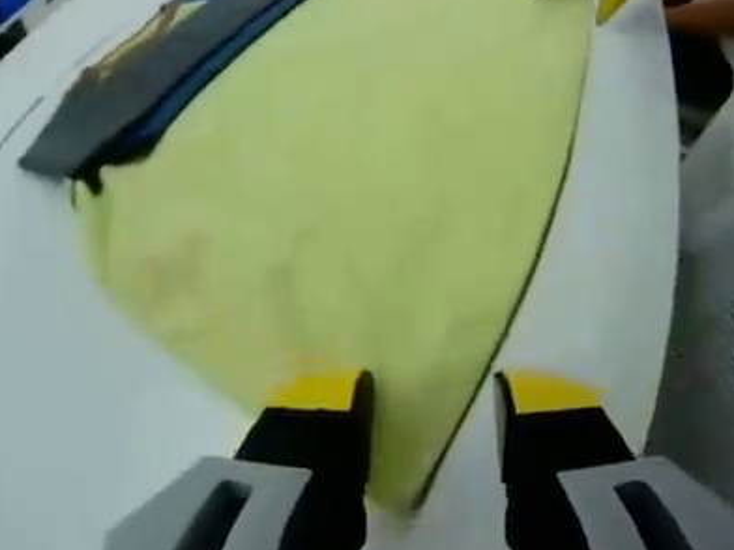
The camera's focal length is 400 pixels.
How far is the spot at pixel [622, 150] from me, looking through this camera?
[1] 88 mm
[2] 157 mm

2

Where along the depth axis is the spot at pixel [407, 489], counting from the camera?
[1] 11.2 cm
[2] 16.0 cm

1

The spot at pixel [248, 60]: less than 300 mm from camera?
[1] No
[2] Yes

2

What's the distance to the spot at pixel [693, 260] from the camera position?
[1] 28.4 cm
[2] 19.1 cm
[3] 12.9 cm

3

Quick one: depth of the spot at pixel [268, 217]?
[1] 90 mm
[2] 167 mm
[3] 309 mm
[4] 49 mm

2

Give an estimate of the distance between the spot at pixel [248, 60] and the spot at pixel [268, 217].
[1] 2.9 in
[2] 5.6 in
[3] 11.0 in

2

